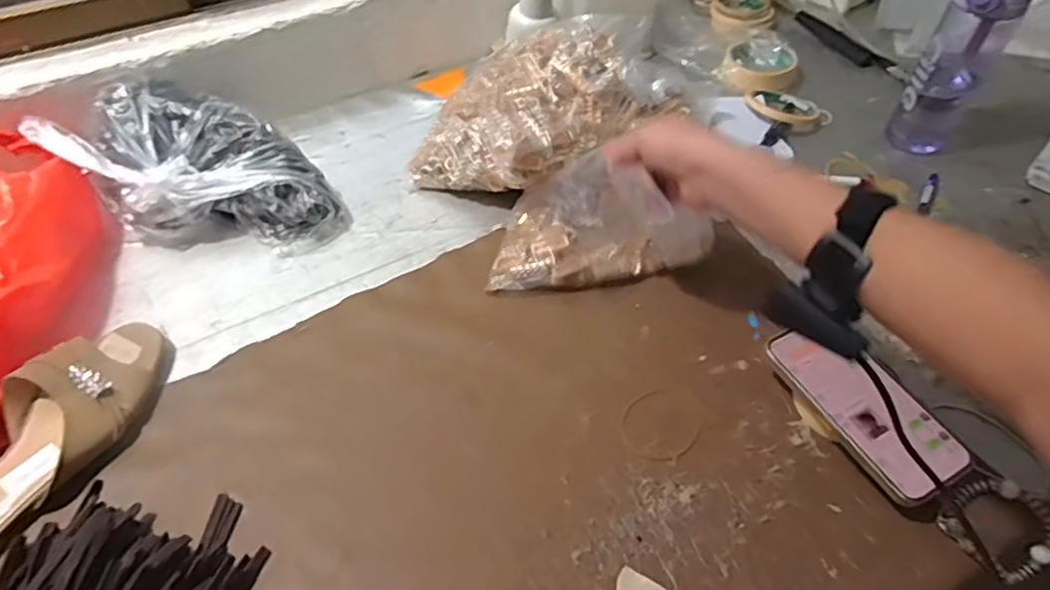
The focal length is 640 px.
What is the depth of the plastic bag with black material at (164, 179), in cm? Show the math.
Opposite edges: (17, 128), (351, 221)
Actual span ≈ 35.9 cm
Span in the image = √((351 - 17)² + (221 - 128)²) = 347 px
Depth = focal length · actual span / span in the image = 640 · 35.9 / 347 = 66.2 cm
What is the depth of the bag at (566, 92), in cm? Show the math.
Opposite edges: (413, 182), (655, 64)
Actual span ≈ 29.2 cm
Span in the image = √((655 - 413)² + (182 - 64)²) = 269 px
Depth = focal length · actual span / span in the image = 640 · 29.2 / 269 = 69.5 cm
